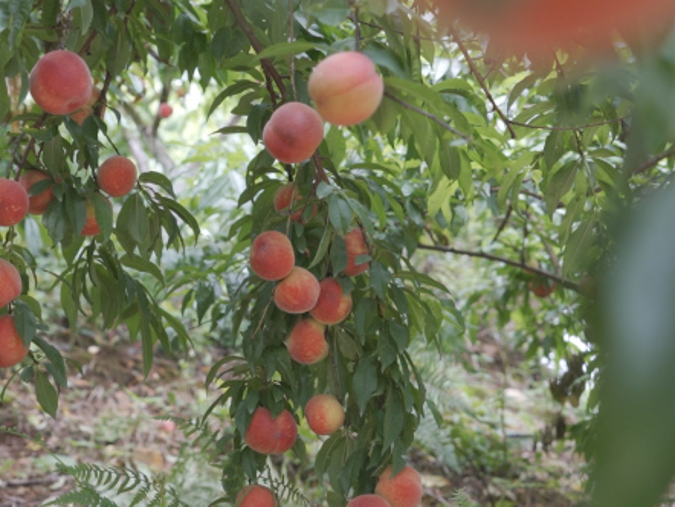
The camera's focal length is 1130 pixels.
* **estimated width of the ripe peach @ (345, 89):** 7.2 cm
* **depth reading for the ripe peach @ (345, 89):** 107.4 cm
